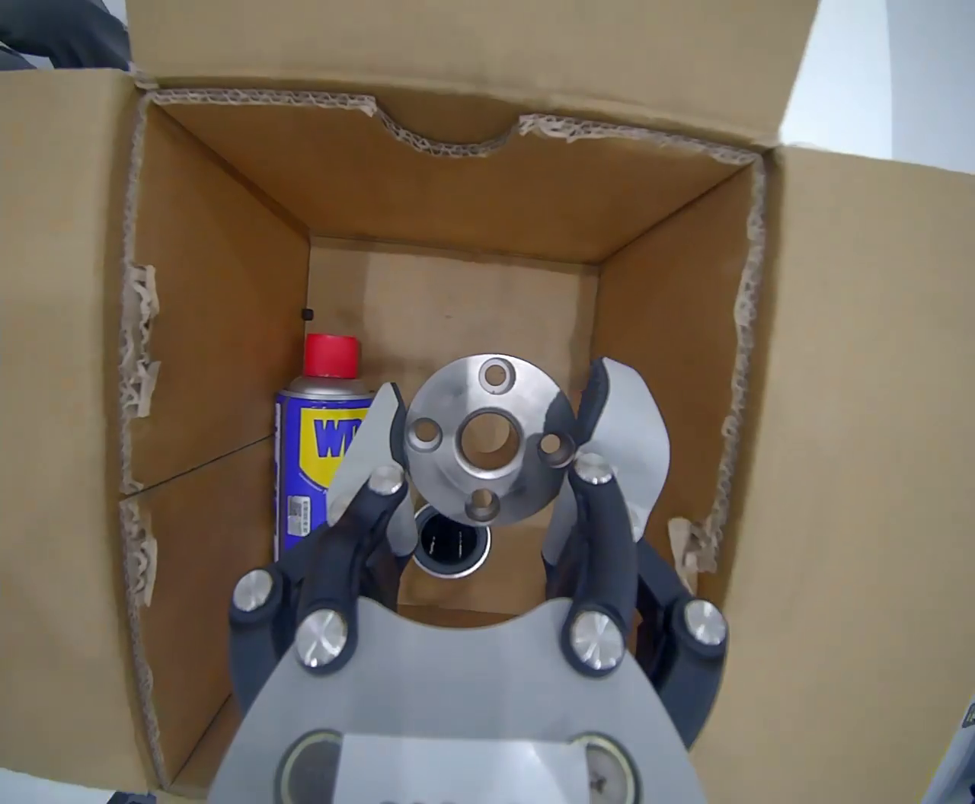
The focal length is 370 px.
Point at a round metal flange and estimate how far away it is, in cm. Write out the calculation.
Location: (472, 492)
Endpoints: (487, 354), (492, 524)
Apparent span = √((492 - 487)² + (524 - 354)²) = 170 px
True span ≈ 5.3 cm
Depth = focal length · true span / apparent span = 370 · 5.3 / 170 = 11.5 cm
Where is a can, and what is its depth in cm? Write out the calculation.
Location: (320, 411)
Endpoints: (275, 524), (347, 337)
Apparent span = √((347 - 275)² + (524 - 337)²) = 200 px
True span ≈ 12.6 cm
Depth = focal length · true span / apparent span = 370 · 12.6 / 200 = 23.3 cm
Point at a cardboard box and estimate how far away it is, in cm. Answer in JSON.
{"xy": [282, 168], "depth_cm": 16.6}
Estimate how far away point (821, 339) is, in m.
0.118
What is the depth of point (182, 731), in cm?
16.1
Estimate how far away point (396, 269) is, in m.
0.268
